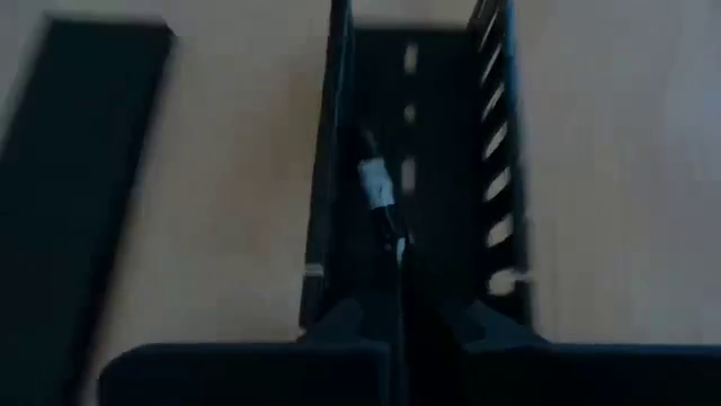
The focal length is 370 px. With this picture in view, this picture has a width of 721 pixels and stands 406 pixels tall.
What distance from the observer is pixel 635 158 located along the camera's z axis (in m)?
0.137

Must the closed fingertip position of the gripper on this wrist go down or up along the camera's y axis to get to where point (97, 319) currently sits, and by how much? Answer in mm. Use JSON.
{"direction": "down", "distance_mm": 22}

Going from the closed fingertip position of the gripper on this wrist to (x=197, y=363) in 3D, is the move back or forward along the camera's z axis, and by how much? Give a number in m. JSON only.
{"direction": "back", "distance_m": 0.074}

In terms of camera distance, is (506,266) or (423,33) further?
(423,33)

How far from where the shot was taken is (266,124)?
0.476 ft

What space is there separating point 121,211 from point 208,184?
3.4 cm

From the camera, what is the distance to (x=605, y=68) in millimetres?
148

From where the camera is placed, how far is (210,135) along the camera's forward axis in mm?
145

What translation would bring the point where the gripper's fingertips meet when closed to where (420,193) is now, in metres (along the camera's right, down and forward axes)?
(0.011, -0.022, 0.025)

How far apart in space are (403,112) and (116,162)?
0.112 m

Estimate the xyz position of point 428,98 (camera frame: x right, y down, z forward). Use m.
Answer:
(0.026, -0.042, 0.145)

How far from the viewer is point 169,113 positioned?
0.148m

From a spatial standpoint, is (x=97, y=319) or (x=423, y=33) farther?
(x=423, y=33)

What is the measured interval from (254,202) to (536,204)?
0.341ft

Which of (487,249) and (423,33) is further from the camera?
(423,33)

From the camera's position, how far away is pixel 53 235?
0.133m

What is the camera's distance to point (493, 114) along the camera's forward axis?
0.432 ft

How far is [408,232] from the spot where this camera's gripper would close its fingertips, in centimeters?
2.2

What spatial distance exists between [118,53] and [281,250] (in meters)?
0.112

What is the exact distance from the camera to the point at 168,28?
0.158 m

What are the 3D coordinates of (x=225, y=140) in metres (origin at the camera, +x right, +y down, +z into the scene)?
(-0.054, -0.025, 0.144)

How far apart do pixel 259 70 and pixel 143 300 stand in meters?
0.099

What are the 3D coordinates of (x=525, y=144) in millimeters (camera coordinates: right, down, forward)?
(62, -23, 139)

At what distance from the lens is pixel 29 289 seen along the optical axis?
0.422ft

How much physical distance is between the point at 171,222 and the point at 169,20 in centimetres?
9.3
